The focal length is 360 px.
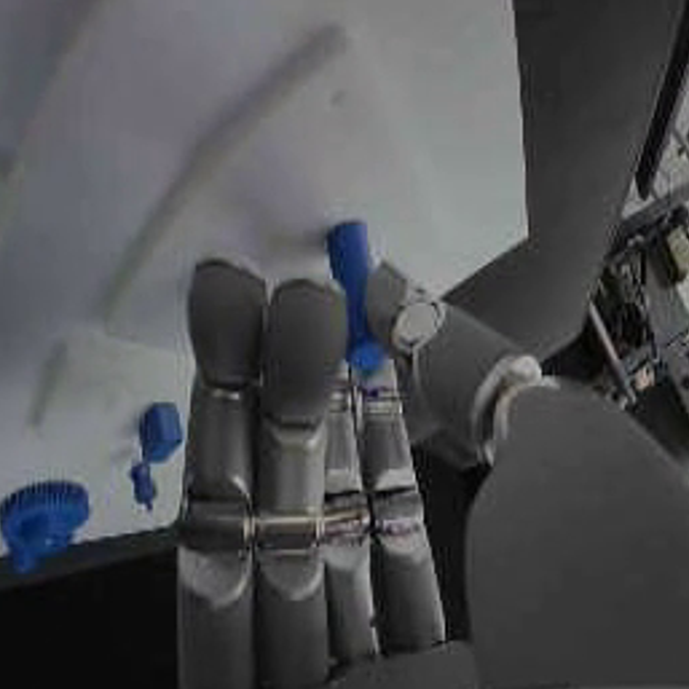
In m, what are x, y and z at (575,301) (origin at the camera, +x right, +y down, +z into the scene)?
(0.272, -0.053, 0.377)

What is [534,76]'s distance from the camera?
12.3 centimetres

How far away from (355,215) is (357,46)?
6.1 centimetres

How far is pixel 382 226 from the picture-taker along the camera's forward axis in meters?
0.161

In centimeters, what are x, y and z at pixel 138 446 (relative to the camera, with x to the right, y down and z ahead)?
(-13.1, 4.4, 20.8)

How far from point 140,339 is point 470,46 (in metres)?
0.151

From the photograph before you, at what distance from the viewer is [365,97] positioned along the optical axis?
110 millimetres

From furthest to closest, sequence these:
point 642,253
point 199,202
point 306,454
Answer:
point 642,253, point 199,202, point 306,454

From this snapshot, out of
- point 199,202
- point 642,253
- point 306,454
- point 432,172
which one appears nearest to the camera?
point 306,454

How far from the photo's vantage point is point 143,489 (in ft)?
0.643

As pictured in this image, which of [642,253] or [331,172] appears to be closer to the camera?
[331,172]

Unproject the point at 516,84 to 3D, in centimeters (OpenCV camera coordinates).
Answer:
(6.1, -8.6, 12.1)

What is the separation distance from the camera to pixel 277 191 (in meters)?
0.125

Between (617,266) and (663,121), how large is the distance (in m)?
0.602

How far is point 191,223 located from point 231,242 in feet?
0.057

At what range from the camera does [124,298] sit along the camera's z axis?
0.419 feet

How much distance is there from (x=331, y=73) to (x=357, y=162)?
0.032 meters

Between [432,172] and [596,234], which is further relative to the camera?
[596,234]

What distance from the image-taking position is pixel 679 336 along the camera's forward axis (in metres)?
0.808

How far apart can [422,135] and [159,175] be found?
9.0cm

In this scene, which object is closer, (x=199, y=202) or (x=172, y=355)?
(x=199, y=202)

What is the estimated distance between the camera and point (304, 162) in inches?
4.75

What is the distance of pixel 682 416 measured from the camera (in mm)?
770
